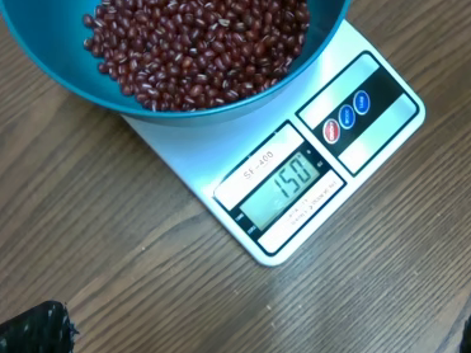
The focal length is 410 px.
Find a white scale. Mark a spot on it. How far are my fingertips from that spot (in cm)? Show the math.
Where the fingertips would meet: pixel (269, 326), depth ≈ 9.5 cm
White scale: pixel (273, 166), depth ≈ 25.9 cm
Forward = object depth - fingertip depth = 25.9 - 9.5 = 16.4 cm
Right of the fingertips ≈ 0.1 cm
Down from the fingertips ≈ -4.2 cm
Straight-line distance = √(forward² + right² + down²) = √(16.4² + 0.1² + (-4.2)²) = 16.9 cm
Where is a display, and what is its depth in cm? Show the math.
Position in the image: (278, 192)
Edges: (250, 220), (309, 161)
Span in pixels = √((309 - 250)² + (220 - 161)²) = 83 px
Actual span ≈ 5.2 cm
Distance = focal length × actual span / span in pixels = 410 × 5.2 / 83 = 25.7 cm
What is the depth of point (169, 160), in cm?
25.4
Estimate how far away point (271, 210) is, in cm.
25.7
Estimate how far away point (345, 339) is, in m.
0.260
